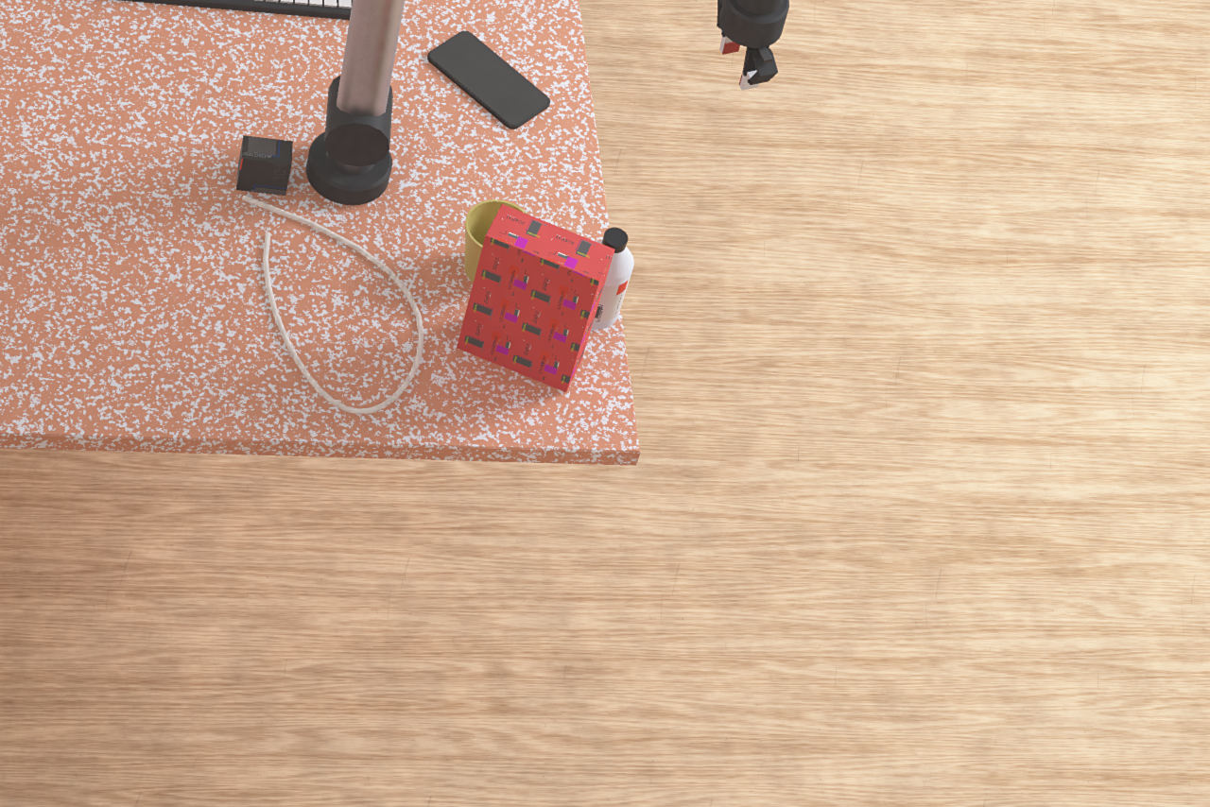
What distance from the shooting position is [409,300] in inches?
183.19

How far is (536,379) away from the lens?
4.619m

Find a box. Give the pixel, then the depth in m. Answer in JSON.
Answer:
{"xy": [264, 165], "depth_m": 4.678}

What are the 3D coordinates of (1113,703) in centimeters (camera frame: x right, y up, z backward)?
(70.1, -41.4, -524.7)

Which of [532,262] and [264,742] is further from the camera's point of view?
[264,742]

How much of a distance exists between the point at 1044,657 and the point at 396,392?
1.173 m

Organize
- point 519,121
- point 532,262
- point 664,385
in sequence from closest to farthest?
1. point 532,262
2. point 519,121
3. point 664,385

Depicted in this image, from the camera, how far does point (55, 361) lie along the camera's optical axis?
4502 millimetres

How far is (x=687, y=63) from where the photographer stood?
19.132ft

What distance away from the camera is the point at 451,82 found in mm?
4892

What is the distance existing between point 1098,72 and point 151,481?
173.6 cm

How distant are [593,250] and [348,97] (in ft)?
1.246

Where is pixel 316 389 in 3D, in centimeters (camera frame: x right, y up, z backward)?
(-34.5, 1.6, -454.5)

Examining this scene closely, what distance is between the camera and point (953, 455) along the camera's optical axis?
5.461m

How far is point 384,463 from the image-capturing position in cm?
526.0

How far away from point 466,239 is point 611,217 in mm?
983

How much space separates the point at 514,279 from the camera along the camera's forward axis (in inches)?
177.12

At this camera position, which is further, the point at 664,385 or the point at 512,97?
the point at 664,385
